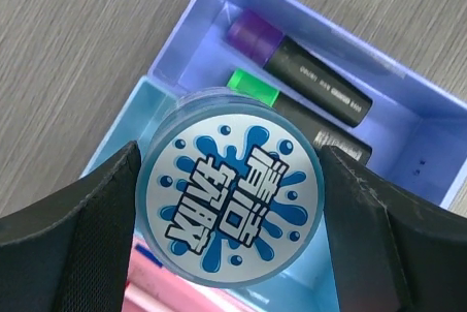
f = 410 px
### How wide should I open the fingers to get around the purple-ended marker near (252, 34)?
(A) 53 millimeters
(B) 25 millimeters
(B) 25 millimeters

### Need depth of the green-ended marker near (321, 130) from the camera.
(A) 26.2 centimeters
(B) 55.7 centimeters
(A) 26.2 centimeters

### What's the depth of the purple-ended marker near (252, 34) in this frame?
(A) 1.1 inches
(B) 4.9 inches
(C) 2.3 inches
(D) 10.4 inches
(D) 10.4 inches

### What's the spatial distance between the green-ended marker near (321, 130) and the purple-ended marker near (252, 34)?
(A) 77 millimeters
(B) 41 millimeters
(A) 77 millimeters

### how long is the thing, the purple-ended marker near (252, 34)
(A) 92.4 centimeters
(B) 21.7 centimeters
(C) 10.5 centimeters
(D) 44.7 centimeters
(C) 10.5 centimeters

